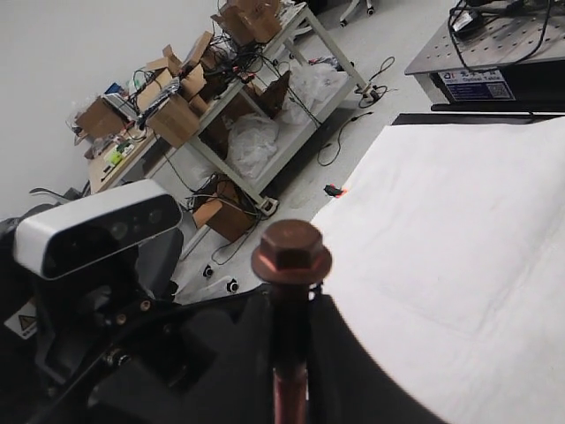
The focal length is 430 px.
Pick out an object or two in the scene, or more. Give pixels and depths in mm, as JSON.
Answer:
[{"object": "floor", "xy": [393, 32], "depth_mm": 3260}, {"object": "pale wall", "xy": [71, 44], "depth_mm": 3520}, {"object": "rack", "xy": [294, 147], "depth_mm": 2733}]

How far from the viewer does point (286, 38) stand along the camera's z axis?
2.56 meters

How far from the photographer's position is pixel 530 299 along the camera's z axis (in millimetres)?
438

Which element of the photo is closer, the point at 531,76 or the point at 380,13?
the point at 531,76

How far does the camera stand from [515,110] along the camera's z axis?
0.68 meters

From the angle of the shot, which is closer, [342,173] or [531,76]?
[531,76]

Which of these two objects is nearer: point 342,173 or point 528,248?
point 528,248

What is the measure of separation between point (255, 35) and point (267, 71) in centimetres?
81.0

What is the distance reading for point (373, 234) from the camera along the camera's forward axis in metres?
0.66

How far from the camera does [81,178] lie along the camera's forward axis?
3.69 meters

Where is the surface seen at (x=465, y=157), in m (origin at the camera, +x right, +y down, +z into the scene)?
(0.261, -0.052, 0.637)

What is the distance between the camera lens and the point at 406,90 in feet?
8.31

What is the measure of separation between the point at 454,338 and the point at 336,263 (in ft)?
0.79

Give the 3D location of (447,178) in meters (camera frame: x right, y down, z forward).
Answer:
(0.233, -0.021, 0.634)

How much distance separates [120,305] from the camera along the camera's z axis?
18.1cm

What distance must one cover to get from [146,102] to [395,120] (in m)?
2.18

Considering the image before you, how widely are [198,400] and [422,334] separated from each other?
47.4cm

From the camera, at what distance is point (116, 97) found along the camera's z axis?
3447 millimetres
